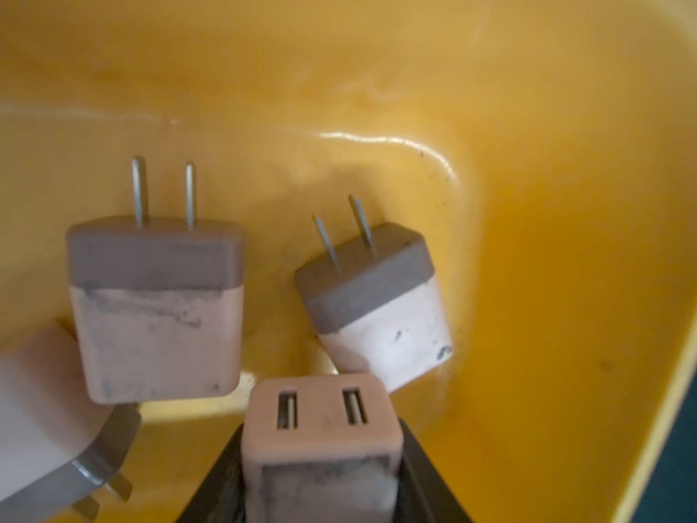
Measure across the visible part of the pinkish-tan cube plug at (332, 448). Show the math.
Real size ≈ 3.8 cm
Opposite edges: (241, 448), (402, 448)
Size in pixels = 402 − 241 = 161 px
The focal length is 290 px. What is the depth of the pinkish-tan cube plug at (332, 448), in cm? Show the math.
Depth = focal length × real size / size in pixels = 290 × 3.8 / 161 = 6.8 cm
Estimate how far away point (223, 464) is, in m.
0.074
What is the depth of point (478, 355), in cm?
11.7
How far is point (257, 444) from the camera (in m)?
0.067
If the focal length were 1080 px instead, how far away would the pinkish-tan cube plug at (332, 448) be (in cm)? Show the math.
Depth = focal length × real size / size in pixels = 1080 × 3.8 / 161 = 25.5 cm
